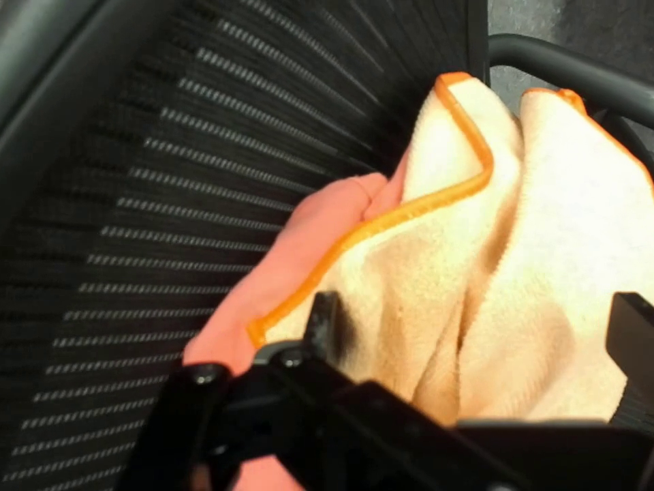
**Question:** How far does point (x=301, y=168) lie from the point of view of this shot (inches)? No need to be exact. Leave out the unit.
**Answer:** 8

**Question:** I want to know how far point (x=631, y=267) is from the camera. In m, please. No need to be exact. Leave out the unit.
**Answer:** 0.20

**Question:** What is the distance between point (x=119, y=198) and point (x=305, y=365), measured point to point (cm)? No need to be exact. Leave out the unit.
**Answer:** 8

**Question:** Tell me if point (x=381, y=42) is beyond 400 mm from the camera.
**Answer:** No.

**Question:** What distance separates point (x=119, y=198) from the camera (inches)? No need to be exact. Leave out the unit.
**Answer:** 6

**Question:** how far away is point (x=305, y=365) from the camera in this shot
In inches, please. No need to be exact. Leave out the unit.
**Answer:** 5

